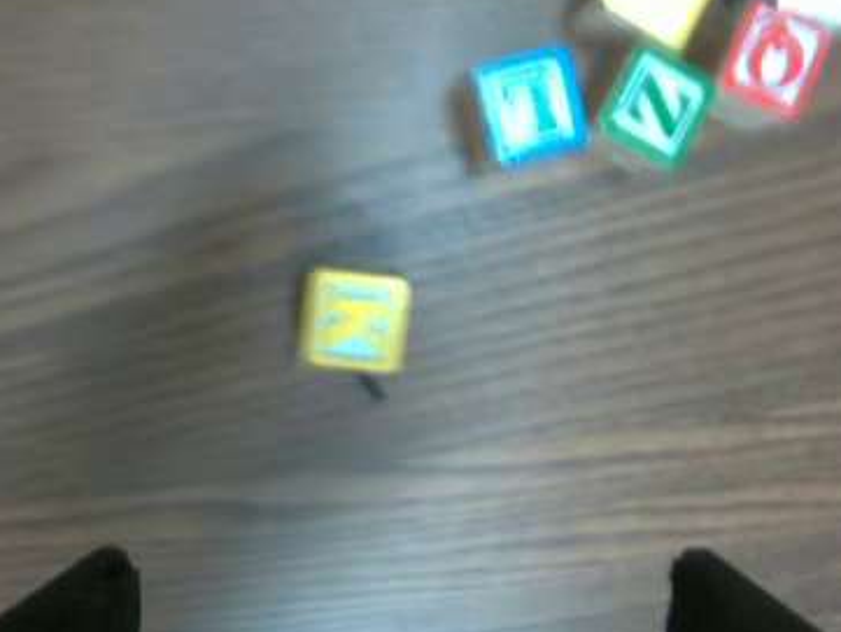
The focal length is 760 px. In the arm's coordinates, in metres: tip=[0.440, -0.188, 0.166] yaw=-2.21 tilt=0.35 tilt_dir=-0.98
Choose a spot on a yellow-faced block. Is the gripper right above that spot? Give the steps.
Yellow-faced block: at (355, 311)
Where the gripper would land: (333, 372)
Offset right in the picture ≈ 0.007 m
Offset up in the picture ≈ 0.019 m
Picture right, in the arm's axes = (cos(yaw), sin(yaw)) = (cos(-2.21), sin(-2.21)) = (-0.597, -0.803)
Picture up, in the arm's axes = (-sin(yaw), cos(yaw)) = (0.803, -0.597)
Move = offset right × picture right + offset up × picture up = 0.007 × (-0.597, -0.803) + 0.019 × (0.803, -0.597) = (0.011, -0.017) m
New position = tip + move = (0.440, -0.188) + (0.011, -0.017) = (0.451, -0.205) m
Distance to move = √(0.011² + (-0.017)²) = 0.02025 m
Lined up (within 0.02 m)? 0.02025 ≥ 0.02, so no
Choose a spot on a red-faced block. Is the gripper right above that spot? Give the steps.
Red-faced block: at (779, 47)
Where the gripper would land: (333, 372)
Offset right in the picture ≈ 0.141 m
Offset up in the picture ≈ 0.102 m
Picture right, in the arm's axes = (cos(yaw), sin(yaw)) = (cos(-2.21), sin(-2.21)) = (-0.597, -0.803)
Picture up, in the arm's axes = (-sin(yaw), cos(yaw)) = (0.803, -0.597)
Move = offset right × picture right + offset up × picture up = 0.141 × (-0.597, -0.803) + 0.102 × (0.803, -0.597) = (-0.002, -0.174) m
New position = tip + move = (0.440, -0.188) + (-0.002, -0.174) = (0.438, -0.362) m
Distance to move = √((-0.002)² + (-0.174)²) = 0.174 m
Lined up (within 0.02 m)? 0.174 ≥ 0.02, so no
